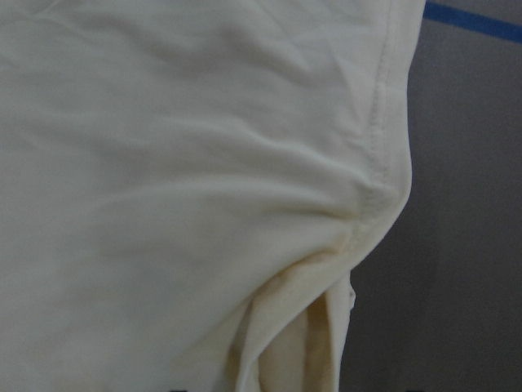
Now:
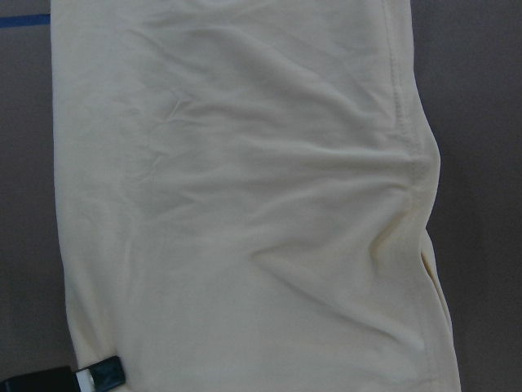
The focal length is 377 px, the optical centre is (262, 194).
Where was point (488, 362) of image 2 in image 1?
out of view
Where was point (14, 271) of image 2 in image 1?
out of view
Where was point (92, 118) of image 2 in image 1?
out of view
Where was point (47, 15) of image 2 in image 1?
out of view
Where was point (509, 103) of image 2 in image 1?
out of view
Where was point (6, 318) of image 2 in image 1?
out of view
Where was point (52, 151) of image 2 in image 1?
out of view
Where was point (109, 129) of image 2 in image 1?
out of view
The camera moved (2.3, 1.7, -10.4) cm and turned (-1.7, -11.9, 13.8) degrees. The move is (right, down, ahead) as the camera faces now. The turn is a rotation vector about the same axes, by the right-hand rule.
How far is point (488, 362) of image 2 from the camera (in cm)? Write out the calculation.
Match in image 1: out of view, so can't triangulate
Depth ≈ 25.9 cm
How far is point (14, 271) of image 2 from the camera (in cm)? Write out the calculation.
Match in image 1: out of view, so can't triangulate
Depth ≈ 33.9 cm
